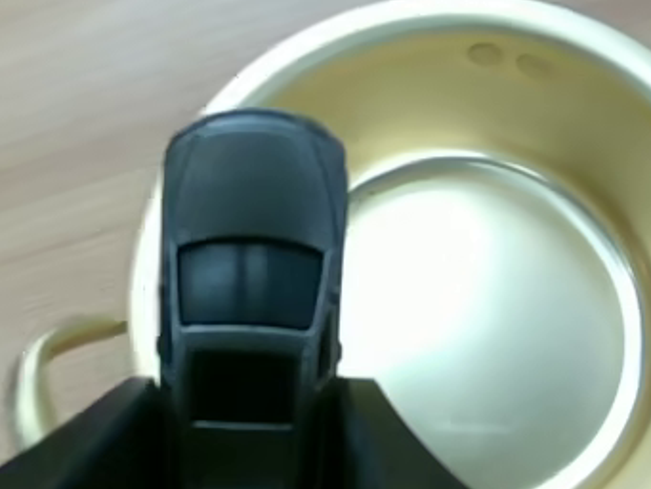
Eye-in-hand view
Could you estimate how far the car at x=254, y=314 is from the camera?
0.097 metres
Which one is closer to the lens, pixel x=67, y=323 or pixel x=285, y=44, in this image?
pixel x=285, y=44
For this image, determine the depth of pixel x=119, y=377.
0.262 metres
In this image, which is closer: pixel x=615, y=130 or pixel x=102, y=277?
pixel x=615, y=130
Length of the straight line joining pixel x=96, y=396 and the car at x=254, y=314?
0.183 metres
